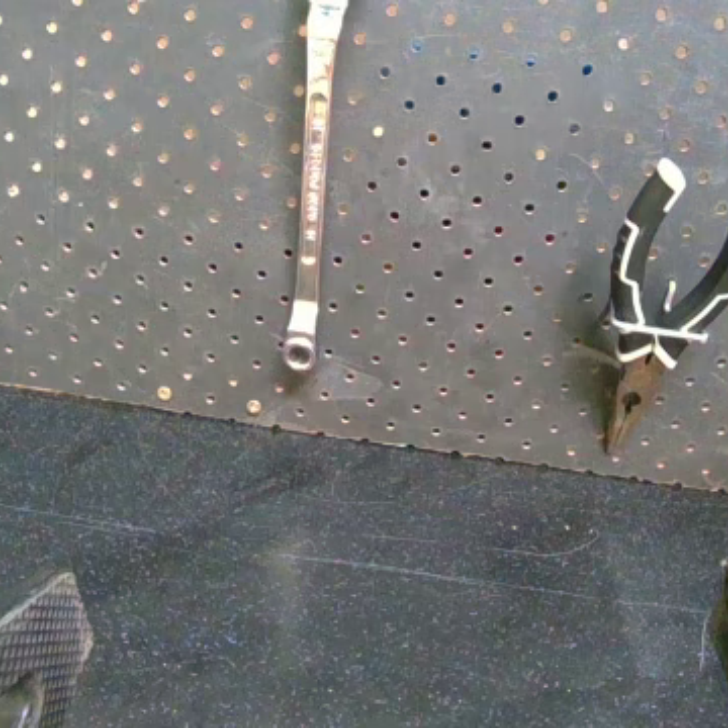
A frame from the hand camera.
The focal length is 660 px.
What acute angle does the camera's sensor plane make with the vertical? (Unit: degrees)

31

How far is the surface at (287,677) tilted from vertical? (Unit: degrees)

90

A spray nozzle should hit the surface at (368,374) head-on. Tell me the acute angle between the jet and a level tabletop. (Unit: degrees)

6

